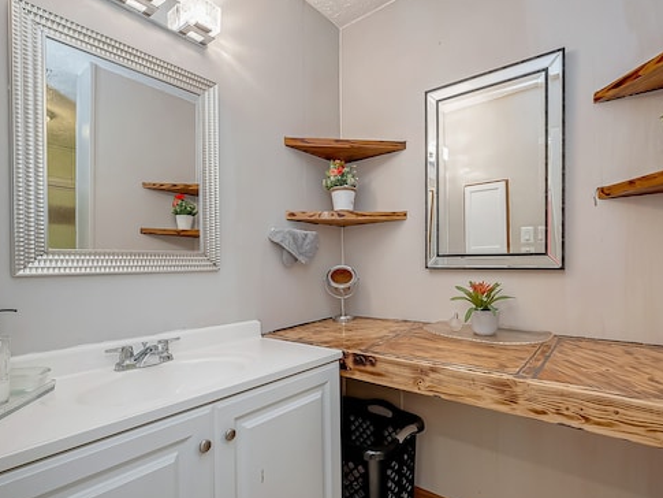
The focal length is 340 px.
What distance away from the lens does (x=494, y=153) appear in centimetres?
155

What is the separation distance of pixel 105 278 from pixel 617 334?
74.9 inches

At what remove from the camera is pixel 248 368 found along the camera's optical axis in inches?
45.1

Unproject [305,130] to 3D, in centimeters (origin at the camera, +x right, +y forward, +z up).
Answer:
(-13, 195, 66)

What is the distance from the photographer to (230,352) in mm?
1403

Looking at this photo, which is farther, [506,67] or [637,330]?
[506,67]

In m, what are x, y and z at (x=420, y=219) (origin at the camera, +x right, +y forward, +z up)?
(0.49, 1.81, 0.16)

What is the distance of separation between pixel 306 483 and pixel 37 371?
34.5 inches

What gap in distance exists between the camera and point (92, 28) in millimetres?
1247

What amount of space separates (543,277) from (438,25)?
4.55ft

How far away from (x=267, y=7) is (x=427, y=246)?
4.78ft

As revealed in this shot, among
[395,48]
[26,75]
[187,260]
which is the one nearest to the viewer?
[26,75]

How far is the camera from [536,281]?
1424mm

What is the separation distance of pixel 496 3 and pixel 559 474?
6.92ft

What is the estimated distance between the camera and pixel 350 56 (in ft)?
7.04

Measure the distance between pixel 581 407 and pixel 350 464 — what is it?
3.27 ft

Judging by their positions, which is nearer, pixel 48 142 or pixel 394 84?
pixel 48 142

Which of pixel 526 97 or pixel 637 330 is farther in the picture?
pixel 526 97

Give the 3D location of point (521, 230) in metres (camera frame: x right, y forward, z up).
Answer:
(0.86, 1.46, 0.08)

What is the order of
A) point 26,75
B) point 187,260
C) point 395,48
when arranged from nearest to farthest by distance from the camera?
point 26,75 < point 187,260 < point 395,48

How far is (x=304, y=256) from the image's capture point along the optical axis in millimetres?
1781

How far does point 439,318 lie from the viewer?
173cm

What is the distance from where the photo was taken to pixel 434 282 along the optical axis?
1.75 m
